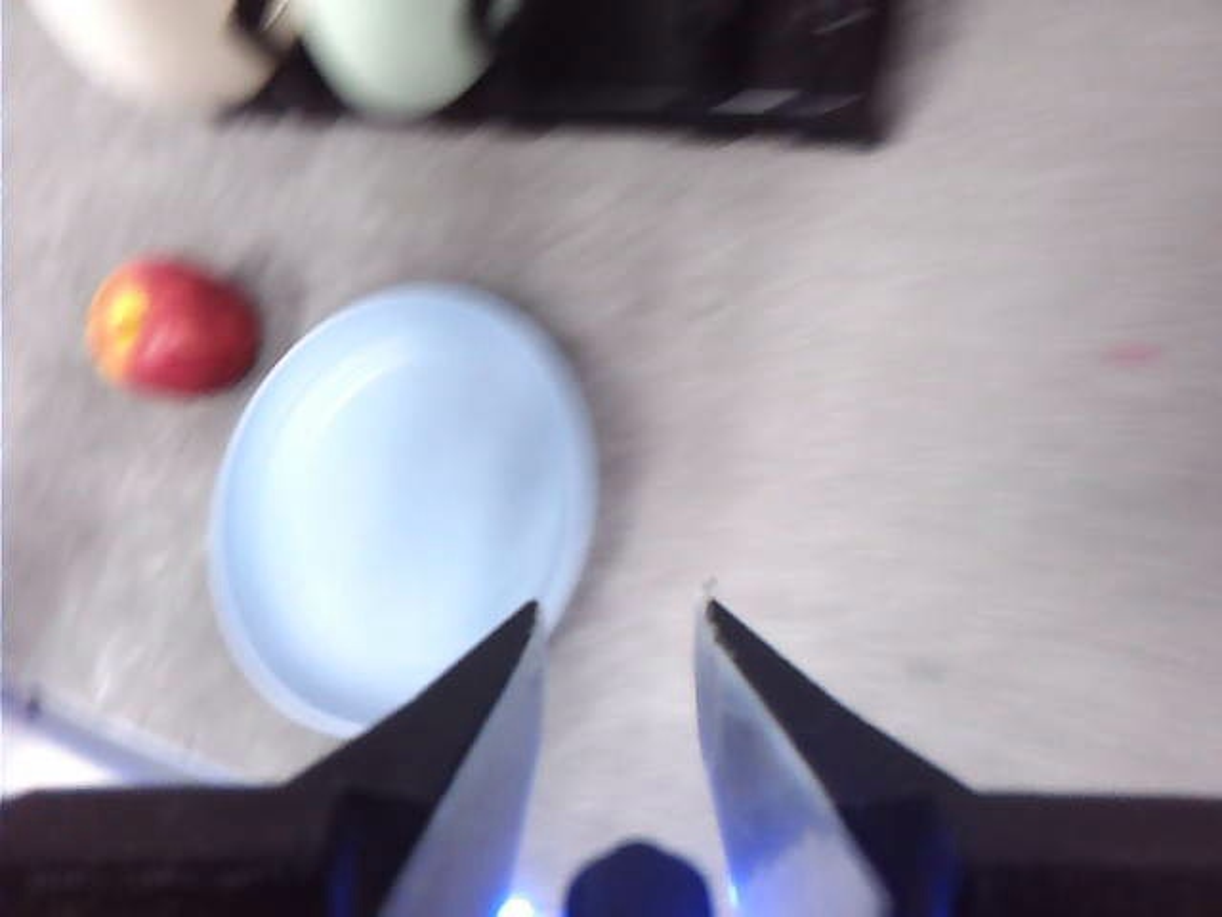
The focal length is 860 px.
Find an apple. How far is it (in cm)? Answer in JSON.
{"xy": [172, 325], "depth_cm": 41.3}
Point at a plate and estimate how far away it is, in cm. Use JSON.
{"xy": [401, 495], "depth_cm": 40.6}
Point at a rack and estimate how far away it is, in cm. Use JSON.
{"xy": [631, 58], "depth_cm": 38.9}
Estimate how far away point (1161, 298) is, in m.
0.30
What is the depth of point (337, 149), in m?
0.47
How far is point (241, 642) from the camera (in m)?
0.39
